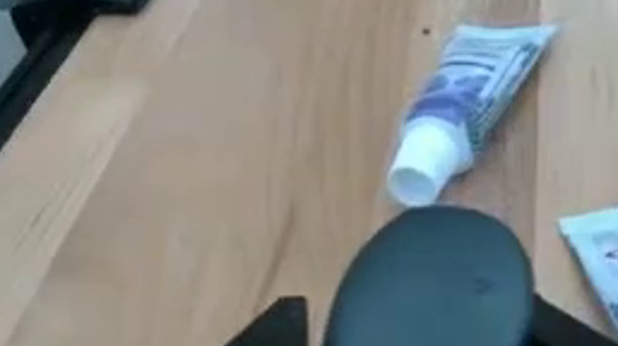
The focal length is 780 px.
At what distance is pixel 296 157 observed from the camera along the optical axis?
0.250m

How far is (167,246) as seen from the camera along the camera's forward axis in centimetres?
22.9

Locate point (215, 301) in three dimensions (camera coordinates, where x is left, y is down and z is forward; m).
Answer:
(0.025, 0.035, 0.212)

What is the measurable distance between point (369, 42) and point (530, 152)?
8.2 centimetres

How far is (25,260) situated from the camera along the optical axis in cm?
23.3

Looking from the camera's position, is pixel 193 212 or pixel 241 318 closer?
pixel 241 318

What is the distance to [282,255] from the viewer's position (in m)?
0.221

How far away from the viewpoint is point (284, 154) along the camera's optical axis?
25.2 cm

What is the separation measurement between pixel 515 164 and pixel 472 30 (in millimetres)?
68

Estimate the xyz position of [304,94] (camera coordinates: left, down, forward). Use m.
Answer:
(0.002, -0.027, 0.273)

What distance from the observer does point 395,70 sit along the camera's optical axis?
0.908 feet

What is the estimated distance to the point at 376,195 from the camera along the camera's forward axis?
0.233 meters

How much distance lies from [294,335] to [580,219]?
0.146 meters

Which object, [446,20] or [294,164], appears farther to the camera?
[446,20]

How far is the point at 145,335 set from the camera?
8.15 inches

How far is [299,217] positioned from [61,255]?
7.2 cm

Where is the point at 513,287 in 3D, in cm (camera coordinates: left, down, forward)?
(-2.2, 1.2, 8.3)

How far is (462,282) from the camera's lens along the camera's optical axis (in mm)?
84

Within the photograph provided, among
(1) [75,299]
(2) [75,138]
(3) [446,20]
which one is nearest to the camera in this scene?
(1) [75,299]

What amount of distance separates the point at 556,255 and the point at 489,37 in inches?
3.71

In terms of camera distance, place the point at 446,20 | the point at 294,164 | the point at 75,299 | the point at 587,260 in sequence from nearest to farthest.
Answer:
the point at 587,260
the point at 75,299
the point at 294,164
the point at 446,20

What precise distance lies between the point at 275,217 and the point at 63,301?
0.213 ft

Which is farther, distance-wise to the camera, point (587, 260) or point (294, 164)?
point (294, 164)
